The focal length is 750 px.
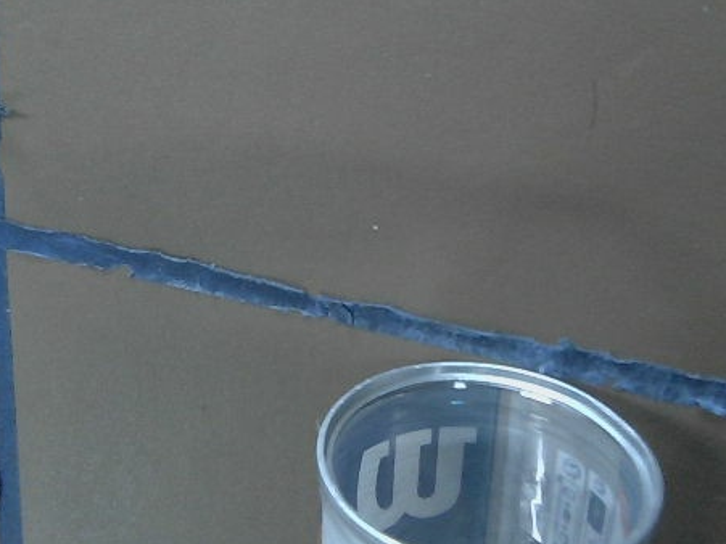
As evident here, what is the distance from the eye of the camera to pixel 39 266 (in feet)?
0.755

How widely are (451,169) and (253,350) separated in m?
0.080

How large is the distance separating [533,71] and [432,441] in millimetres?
99

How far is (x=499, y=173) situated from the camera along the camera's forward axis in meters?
0.185

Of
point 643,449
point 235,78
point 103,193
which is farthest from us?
point 103,193

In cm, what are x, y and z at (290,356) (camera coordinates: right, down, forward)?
(-2.1, 2.5, 21.9)

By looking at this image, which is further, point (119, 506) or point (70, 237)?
point (119, 506)

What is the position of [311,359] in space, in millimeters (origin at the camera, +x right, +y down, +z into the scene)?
(-15, 25, 218)

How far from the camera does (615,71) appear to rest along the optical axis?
0.171 metres

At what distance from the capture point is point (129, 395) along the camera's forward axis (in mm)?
239

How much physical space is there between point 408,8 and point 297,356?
101mm

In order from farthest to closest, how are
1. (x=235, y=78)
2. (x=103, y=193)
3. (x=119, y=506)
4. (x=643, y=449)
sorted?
(x=119, y=506), (x=103, y=193), (x=235, y=78), (x=643, y=449)

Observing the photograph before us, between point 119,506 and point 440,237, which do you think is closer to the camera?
point 440,237

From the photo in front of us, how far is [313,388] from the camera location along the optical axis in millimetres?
221

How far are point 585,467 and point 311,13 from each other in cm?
13.3

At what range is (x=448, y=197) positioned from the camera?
19.1 cm

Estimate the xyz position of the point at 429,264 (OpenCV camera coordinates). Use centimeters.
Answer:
(1.8, -0.2, 19.9)

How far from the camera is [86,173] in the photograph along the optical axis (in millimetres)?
215

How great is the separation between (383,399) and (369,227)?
0.045m

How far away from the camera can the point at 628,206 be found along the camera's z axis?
0.180 metres

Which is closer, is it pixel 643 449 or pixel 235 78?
pixel 643 449

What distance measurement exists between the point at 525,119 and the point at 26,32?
0.447ft

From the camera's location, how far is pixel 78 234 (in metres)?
0.223
